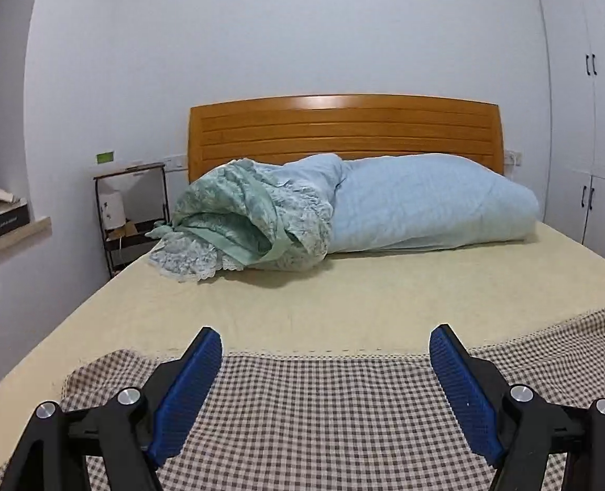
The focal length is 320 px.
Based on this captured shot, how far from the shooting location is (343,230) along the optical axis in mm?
1051

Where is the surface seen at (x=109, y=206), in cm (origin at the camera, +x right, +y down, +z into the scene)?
(-99.9, -19.8, 143.9)

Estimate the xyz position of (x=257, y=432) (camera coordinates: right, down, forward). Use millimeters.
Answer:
(-67, 265, 401)

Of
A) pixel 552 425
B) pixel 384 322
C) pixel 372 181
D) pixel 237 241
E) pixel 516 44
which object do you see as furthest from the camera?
pixel 516 44

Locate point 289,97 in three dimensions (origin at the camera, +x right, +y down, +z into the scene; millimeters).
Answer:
(-77, -787, 1591)

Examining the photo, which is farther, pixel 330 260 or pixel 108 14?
pixel 108 14

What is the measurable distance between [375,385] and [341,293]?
1.114 ft

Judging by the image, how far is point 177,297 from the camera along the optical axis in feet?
2.66

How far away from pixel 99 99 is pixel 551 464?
87.22 inches

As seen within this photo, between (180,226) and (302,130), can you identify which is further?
(302,130)

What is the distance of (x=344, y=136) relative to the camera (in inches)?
63.65

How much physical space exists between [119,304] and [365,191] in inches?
34.33

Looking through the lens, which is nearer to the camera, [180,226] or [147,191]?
[180,226]

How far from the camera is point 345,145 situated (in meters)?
1.62

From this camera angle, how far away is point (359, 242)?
1.06 meters

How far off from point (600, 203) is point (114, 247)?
2634mm

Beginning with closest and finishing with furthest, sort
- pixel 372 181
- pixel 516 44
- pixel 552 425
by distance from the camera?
pixel 552 425 → pixel 372 181 → pixel 516 44

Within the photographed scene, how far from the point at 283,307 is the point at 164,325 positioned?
0.29m

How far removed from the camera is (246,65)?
156.6 centimetres

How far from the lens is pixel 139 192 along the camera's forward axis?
63.53 inches

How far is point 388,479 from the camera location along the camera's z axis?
0.31 metres

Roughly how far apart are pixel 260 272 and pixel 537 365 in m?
0.76

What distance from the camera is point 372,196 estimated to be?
109.5 cm
